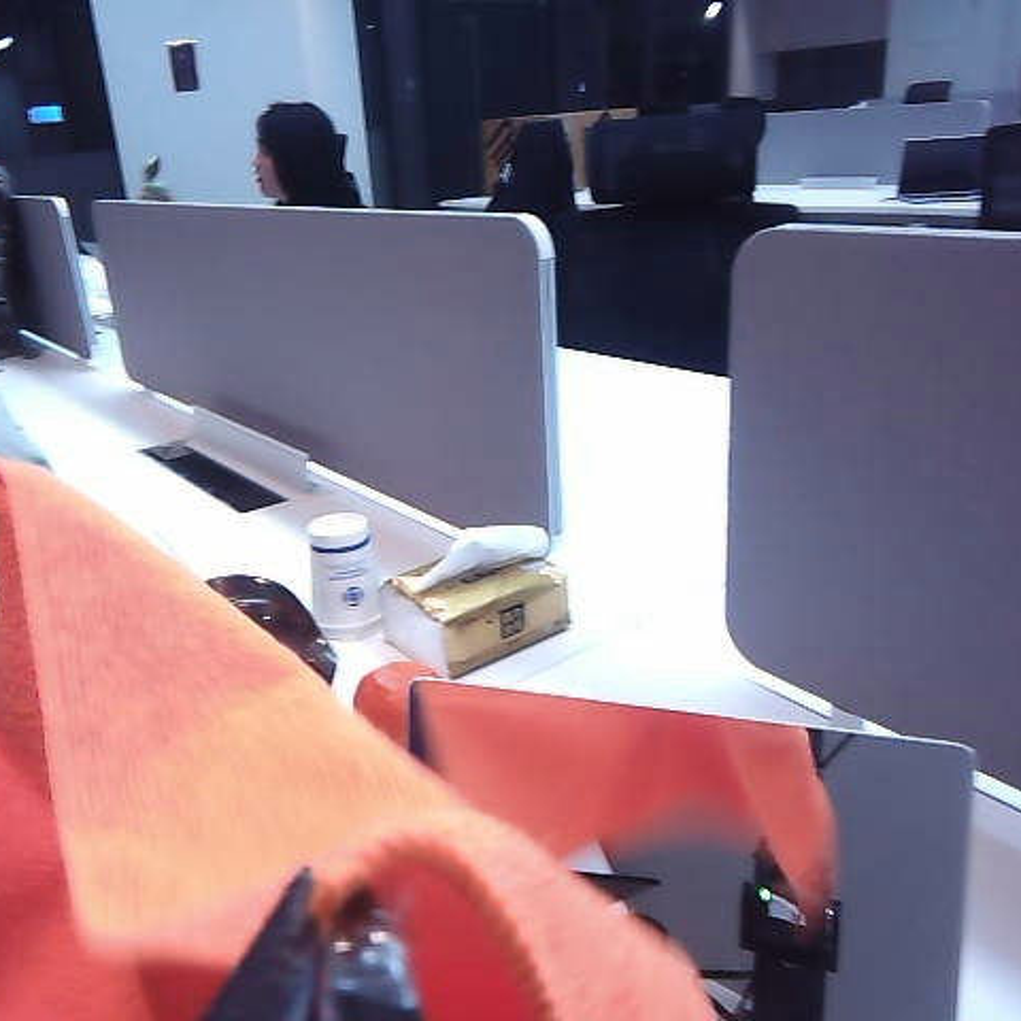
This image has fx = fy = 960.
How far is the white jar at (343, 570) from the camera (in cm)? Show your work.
Real size ≈ 11.0 cm
Endpoints: (339, 513), (348, 636)
Apparent size = √((348 − 339)² + (636 − 513)²) = 123 px
Depth = focal length × real size ÷ apparent size = 960 × 11.0 ÷ 123 = 85.9 cm
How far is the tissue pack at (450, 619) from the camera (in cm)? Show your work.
Real size ≈ 16.0 cm
Endpoints: (384, 622), (569, 614)
Apparent size = √((569 − 384)² + (622 − 614)²) = 185 px
Depth = focal length × real size ÷ apparent size = 960 × 16.0 ÷ 185 = 83.0 cm
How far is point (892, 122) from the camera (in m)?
4.20
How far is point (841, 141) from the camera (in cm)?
438.2
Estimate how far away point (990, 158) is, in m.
2.69
